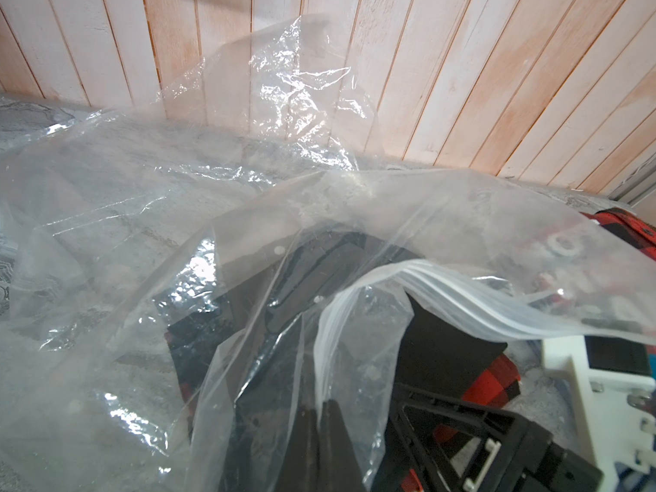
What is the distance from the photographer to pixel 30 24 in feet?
1.26

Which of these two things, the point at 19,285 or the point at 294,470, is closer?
the point at 294,470

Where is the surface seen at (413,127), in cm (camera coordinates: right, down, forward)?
(14.6, -18.9, 50.2)

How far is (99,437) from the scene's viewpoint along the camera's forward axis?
21.3 centimetres

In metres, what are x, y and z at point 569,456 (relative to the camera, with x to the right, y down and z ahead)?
(0.106, 0.086, 0.129)

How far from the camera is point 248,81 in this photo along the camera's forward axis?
1.442ft

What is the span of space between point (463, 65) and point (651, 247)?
1.061ft

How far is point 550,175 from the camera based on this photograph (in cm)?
58.2

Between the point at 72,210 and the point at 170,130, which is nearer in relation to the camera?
the point at 72,210

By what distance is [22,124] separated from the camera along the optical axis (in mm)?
392

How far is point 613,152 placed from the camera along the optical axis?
0.55m

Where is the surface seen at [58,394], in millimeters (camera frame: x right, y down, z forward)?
(-216, 112, 224)

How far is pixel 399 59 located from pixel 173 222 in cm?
38.0

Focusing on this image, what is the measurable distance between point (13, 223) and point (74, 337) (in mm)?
159

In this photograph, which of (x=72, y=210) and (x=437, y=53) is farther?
(x=437, y=53)

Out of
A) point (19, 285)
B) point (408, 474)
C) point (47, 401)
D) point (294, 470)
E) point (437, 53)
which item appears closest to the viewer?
point (294, 470)

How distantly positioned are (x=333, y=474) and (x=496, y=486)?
0.366 ft

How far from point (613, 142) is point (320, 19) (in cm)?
54.8

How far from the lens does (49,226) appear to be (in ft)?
1.01

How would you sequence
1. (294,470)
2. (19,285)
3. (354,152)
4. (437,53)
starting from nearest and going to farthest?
(294,470)
(19,285)
(437,53)
(354,152)

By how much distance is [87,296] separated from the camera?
273 millimetres

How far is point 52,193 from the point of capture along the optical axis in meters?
0.33

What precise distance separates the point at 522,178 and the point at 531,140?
81 millimetres
